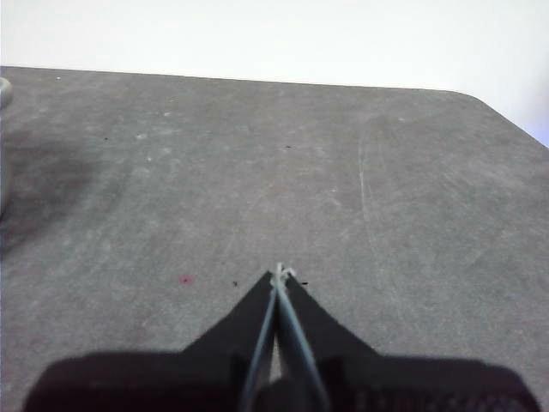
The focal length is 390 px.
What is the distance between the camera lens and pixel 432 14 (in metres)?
0.659

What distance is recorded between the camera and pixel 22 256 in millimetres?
296

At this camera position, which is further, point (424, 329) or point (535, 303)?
point (535, 303)

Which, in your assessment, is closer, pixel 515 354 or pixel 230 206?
pixel 515 354

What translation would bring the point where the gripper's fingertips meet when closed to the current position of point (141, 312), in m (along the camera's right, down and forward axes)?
(-0.094, 0.046, 0.128)

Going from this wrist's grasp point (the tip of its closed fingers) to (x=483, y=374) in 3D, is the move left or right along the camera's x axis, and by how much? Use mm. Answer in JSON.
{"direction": "right", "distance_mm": 29}

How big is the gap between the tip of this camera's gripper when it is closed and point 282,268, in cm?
16.4

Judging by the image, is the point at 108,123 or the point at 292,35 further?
the point at 292,35

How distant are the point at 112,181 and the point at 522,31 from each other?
0.714 meters

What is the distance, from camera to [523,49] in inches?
27.28

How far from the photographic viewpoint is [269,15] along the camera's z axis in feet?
2.147

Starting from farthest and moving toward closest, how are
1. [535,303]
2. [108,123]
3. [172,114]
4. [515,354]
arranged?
[172,114] > [108,123] > [535,303] > [515,354]

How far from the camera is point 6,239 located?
1.016 feet

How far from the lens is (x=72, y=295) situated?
0.268 m

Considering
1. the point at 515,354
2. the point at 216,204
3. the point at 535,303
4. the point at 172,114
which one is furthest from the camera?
the point at 172,114

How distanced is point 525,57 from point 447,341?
65.7cm

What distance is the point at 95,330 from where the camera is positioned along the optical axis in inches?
9.70

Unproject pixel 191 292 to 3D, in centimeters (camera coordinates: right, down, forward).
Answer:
(-6.5, 6.3, 27.9)

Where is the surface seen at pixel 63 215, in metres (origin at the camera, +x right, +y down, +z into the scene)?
(-0.191, 0.009, 0.342)

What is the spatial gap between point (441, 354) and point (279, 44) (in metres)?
0.582

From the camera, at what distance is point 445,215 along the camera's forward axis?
15.30 inches

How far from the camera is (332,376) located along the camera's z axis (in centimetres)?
6.5

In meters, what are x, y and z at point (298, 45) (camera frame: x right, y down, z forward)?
(0.031, -0.280, 0.683)

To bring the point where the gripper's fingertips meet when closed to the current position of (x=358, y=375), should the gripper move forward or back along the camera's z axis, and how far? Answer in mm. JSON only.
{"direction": "back", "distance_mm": 79}

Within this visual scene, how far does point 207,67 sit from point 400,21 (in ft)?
1.133

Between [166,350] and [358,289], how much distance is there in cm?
14.3

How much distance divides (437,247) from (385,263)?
0.059 metres
